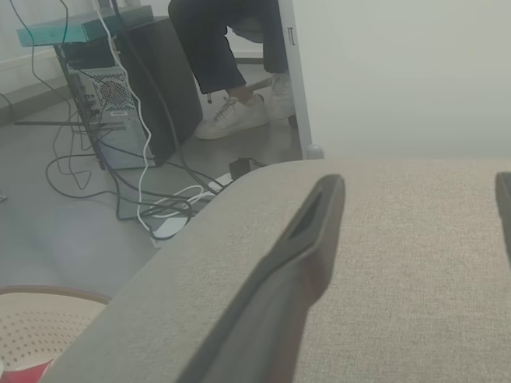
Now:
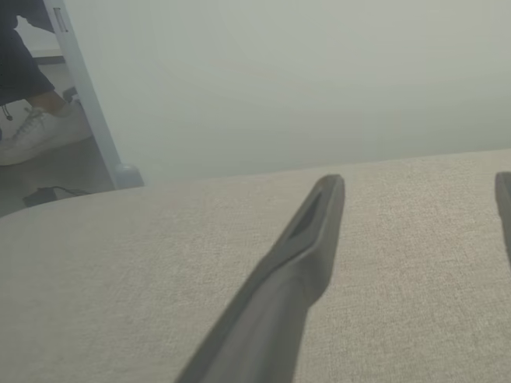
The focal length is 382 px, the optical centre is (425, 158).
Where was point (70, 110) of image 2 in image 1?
[254, 102]
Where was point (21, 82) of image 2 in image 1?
[223, 76]
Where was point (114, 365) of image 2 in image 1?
[380, 249]
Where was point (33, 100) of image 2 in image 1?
[230, 91]
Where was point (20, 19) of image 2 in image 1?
[228, 28]
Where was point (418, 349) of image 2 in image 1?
out of view
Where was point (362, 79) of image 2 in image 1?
[503, 92]
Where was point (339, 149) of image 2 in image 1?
[476, 150]
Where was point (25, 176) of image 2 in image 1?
[220, 148]
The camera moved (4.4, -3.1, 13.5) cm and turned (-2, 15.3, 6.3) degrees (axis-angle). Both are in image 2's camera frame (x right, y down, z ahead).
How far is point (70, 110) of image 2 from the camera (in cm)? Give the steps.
Match in image 1: (254, 102)
Lens distortion: too large to triangulate
Depth ≈ 132.1 cm
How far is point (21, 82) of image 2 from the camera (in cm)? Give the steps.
Match in image 1: (223, 76)
Lens distortion: too large to triangulate
Depth ≈ 115.3 cm
